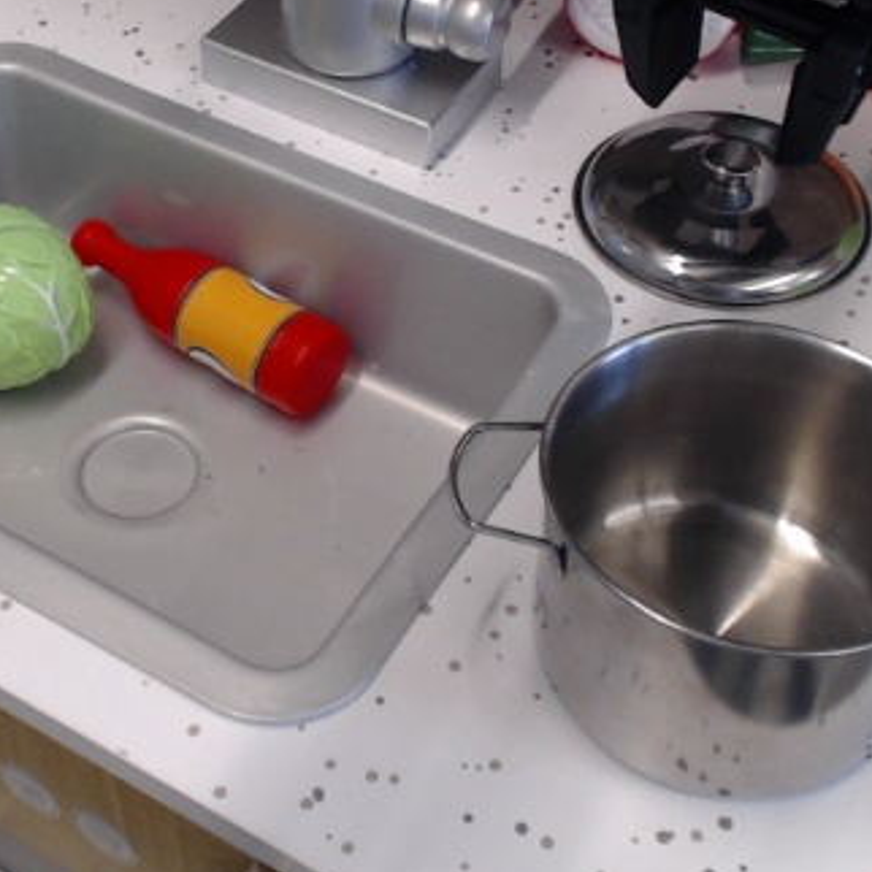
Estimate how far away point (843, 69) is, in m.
0.445
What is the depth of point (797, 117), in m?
0.469
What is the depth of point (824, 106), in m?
0.458
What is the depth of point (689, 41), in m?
0.512
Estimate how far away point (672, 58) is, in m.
0.507
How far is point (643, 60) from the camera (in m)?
0.495
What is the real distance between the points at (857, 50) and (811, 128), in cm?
3.2
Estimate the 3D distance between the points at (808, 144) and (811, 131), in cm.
0.6
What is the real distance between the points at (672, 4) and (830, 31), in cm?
5.3
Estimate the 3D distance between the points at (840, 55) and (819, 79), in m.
0.012
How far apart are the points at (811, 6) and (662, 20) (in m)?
0.046
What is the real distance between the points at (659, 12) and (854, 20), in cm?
6.0
